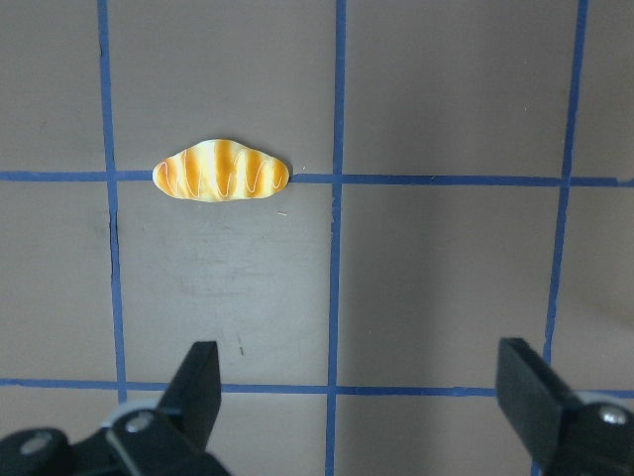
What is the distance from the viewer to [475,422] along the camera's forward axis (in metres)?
0.53

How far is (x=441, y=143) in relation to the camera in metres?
0.48

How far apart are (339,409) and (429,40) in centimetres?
40.8

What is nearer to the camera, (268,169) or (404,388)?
(268,169)

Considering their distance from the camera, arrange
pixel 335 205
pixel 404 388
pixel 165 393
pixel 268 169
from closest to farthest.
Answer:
1. pixel 165 393
2. pixel 268 169
3. pixel 335 205
4. pixel 404 388

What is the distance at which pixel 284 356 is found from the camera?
520mm

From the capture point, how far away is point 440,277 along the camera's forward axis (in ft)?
1.65

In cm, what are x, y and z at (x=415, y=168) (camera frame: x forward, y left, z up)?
(48.5, -9.4, 7.1)

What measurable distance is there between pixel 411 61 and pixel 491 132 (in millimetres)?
109

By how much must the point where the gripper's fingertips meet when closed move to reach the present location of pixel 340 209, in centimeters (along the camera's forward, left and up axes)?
(33.3, -0.5, 6.7)

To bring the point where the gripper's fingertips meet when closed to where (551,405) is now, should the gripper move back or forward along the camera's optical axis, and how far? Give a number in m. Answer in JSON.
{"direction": "back", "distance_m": 0.050}

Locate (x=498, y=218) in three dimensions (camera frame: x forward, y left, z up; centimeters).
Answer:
(49.1, -18.4, 1.9)

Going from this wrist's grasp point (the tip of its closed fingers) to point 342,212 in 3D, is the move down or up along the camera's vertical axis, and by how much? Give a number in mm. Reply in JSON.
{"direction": "up", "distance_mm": 64}

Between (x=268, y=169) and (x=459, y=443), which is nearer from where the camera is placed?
(x=268, y=169)

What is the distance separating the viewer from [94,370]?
0.53 m

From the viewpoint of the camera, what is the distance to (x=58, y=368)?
526mm

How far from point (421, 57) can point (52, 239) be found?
1.426 feet

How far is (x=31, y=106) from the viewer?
479 mm

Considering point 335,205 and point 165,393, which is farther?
point 335,205

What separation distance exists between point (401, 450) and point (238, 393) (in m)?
0.20

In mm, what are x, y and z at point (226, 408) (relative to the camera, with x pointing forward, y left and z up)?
(531, 113, -197)

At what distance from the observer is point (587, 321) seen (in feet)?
1.67

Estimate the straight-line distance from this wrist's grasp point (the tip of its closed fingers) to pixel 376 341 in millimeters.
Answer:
368

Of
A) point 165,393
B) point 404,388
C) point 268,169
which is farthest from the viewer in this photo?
point 404,388

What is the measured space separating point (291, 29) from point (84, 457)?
0.45 metres

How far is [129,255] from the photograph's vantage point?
0.50 metres

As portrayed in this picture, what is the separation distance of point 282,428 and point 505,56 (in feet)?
1.54
